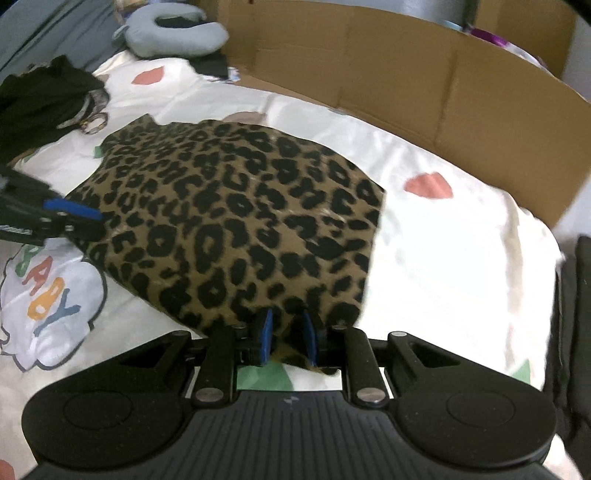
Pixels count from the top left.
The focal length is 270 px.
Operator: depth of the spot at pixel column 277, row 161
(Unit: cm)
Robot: 24.2 cm.
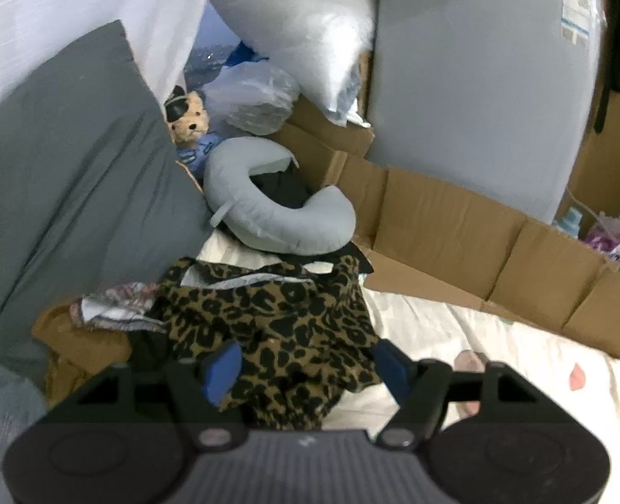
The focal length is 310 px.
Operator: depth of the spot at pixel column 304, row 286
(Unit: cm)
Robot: 32.4 cm.
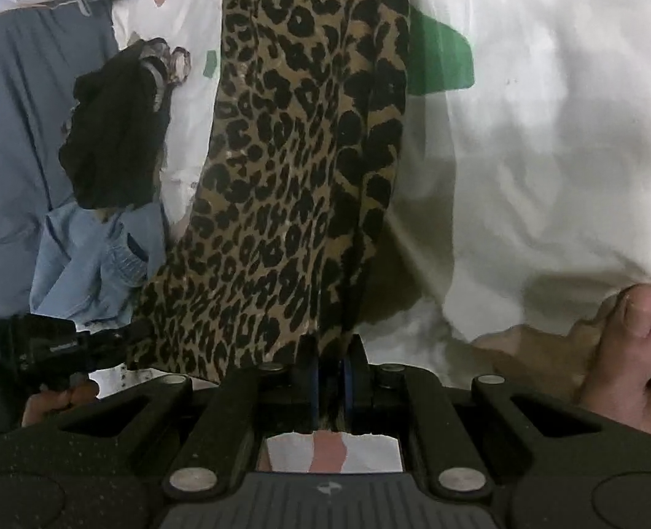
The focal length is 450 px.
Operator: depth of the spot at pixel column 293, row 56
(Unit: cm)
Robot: 31.7 cm.
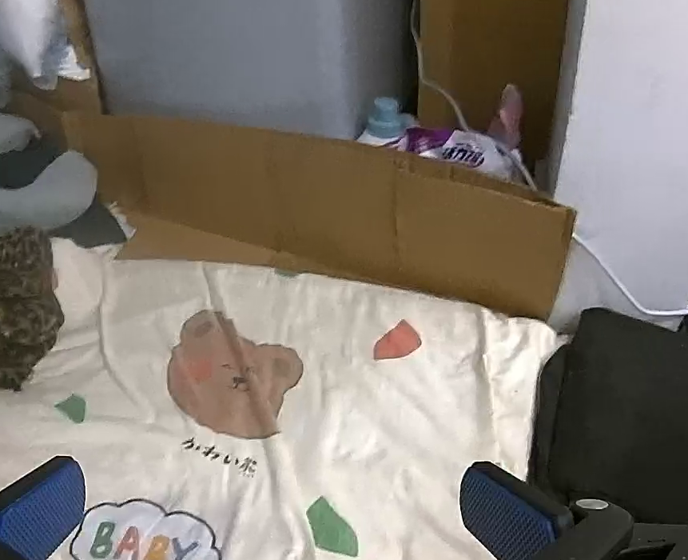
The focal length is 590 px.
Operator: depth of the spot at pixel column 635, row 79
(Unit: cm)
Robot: 59.2 cm.
